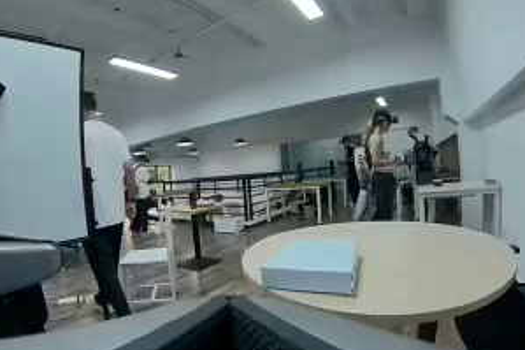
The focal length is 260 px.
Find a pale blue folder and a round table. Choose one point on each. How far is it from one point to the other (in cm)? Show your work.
Pale blue folder: at (311, 268), depth ≈ 64.8 cm
Round table: at (450, 252), depth ≈ 72.7 cm
Difference across the image ≈ 53.7 cm
Depth difference = 72.7 - 64.8 = 7.9 cm
Distance = √(difference across the image² + depth difference²) = √(53.7² + 7.9²) = 54.3 cm
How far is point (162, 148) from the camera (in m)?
6.28
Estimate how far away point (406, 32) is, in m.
3.13
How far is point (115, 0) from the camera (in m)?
3.26
